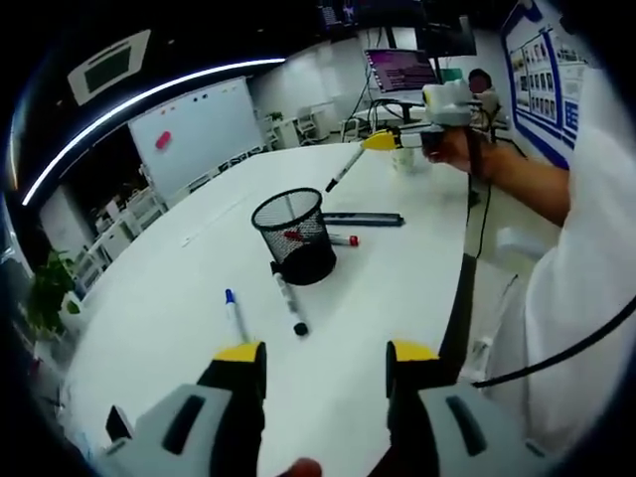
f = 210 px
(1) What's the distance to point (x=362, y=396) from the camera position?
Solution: 14.7 cm
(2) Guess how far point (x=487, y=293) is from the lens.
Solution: 26.8 cm
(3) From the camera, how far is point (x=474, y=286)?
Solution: 28.9 cm
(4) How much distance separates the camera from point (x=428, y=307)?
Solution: 19.9 cm
